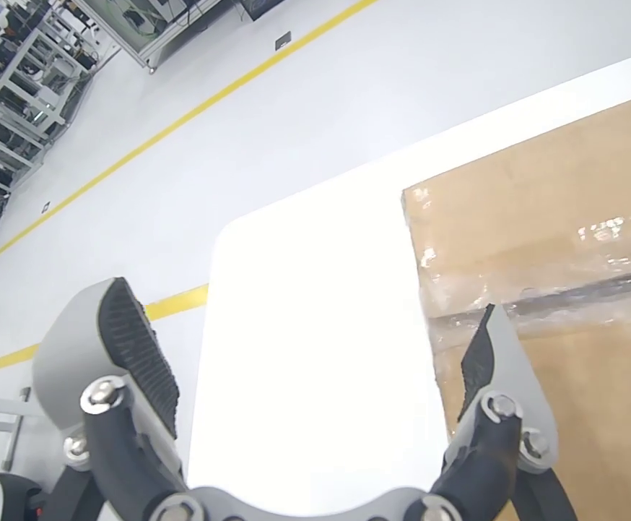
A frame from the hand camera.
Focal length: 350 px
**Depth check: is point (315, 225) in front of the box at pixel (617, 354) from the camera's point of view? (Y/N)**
N

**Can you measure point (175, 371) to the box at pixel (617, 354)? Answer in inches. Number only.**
60.4

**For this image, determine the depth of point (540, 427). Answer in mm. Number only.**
83

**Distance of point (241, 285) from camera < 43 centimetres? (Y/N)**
N

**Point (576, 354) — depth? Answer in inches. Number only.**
6.9

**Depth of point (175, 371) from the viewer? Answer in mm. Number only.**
1432

